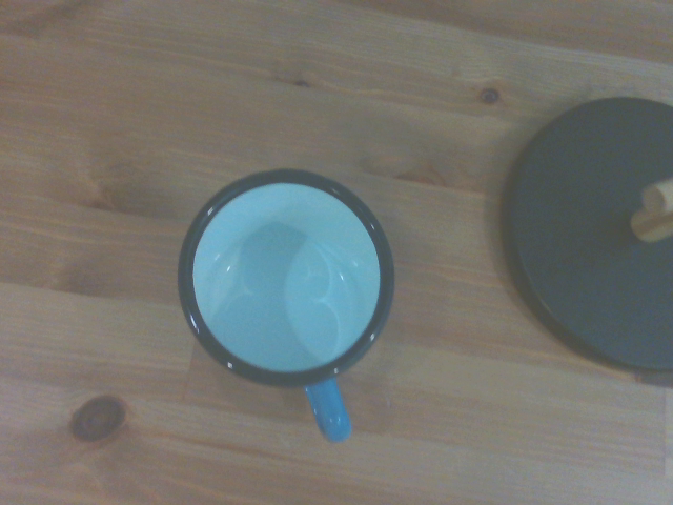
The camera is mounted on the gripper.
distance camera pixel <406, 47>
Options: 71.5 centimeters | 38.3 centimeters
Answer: 38.3 centimeters
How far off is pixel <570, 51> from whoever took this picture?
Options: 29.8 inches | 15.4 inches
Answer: 15.4 inches
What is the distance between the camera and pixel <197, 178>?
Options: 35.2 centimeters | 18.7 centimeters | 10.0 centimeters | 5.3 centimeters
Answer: 35.2 centimeters
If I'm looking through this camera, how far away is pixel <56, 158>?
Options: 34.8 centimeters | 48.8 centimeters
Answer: 34.8 centimeters
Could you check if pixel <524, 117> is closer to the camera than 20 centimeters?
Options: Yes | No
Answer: No
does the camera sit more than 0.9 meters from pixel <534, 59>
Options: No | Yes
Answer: No
